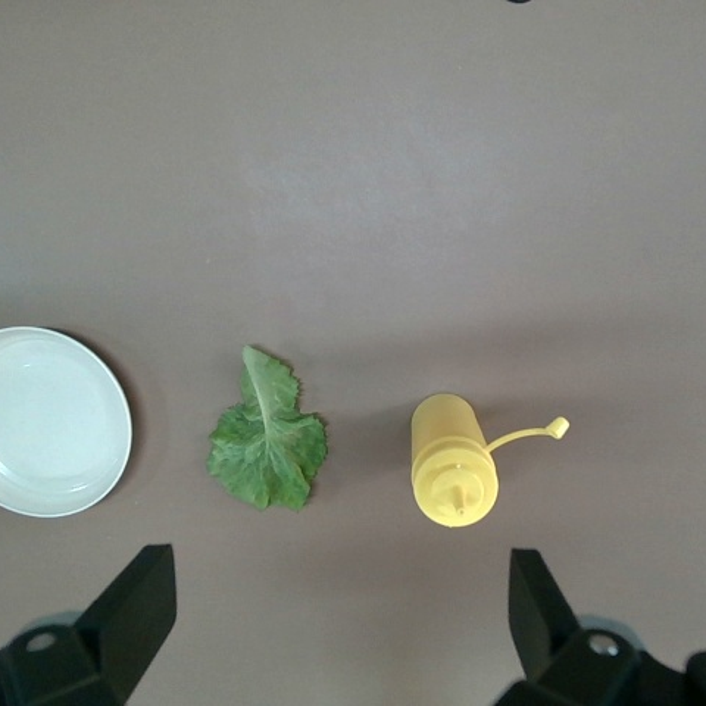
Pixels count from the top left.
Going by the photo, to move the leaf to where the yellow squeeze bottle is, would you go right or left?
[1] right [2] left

[1] right

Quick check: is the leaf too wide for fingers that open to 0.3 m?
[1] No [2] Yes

[1] No

